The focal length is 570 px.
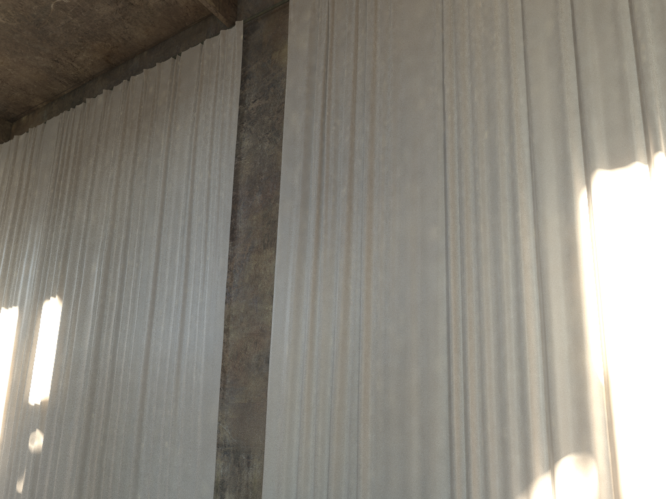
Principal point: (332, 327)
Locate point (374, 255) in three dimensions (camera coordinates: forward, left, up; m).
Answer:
(7.21, -0.53, 0.91)

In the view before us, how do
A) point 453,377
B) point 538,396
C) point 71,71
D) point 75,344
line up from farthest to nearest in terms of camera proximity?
point 71,71 → point 75,344 → point 453,377 → point 538,396

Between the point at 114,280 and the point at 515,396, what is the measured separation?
23.8ft

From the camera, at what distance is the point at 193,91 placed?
9.97 m

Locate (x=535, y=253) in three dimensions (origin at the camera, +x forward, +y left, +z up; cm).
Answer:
(615, -218, 79)

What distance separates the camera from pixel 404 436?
644 cm

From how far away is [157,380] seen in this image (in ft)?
29.0

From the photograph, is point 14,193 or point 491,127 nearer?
point 491,127

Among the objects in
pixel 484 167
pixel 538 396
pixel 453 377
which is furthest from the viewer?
pixel 484 167

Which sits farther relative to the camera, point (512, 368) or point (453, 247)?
point (453, 247)

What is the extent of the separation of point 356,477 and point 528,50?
5354mm

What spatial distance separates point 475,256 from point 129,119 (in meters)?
7.71

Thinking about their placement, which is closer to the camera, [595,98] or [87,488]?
[595,98]

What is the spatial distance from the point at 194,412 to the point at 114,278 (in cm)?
331

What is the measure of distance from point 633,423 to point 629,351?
682 mm

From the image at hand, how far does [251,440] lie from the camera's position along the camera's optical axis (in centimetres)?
784

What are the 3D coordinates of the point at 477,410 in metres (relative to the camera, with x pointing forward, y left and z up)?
(6.09, -1.53, -0.89)

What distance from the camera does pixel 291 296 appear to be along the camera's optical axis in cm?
772

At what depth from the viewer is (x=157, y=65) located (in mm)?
10648

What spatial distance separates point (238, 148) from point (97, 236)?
11.1 feet

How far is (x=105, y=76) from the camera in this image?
12.0m

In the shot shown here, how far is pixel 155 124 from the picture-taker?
10319mm

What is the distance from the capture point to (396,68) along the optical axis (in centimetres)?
763
